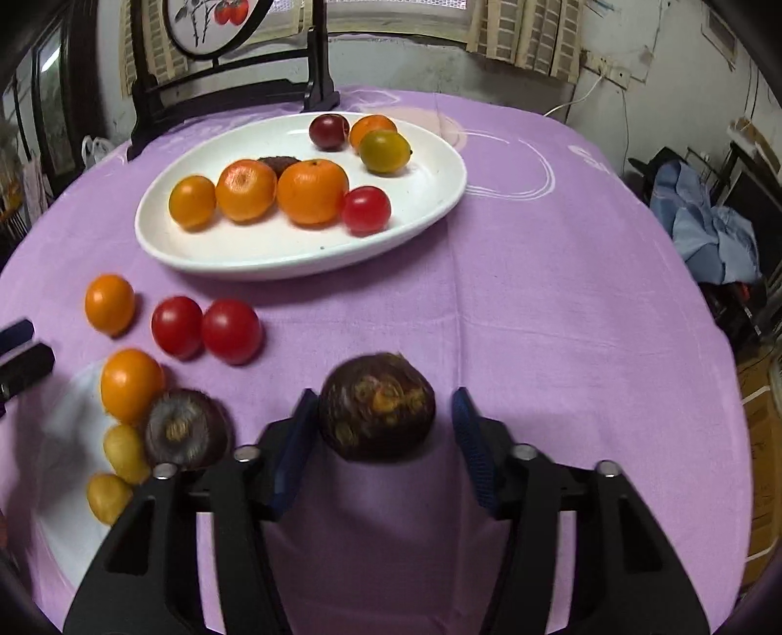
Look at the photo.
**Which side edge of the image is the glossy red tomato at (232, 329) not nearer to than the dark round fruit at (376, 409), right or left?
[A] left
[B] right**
B

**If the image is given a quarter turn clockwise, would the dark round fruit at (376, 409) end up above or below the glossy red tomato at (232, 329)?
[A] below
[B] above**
A

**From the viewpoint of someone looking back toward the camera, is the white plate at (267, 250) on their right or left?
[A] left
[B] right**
B

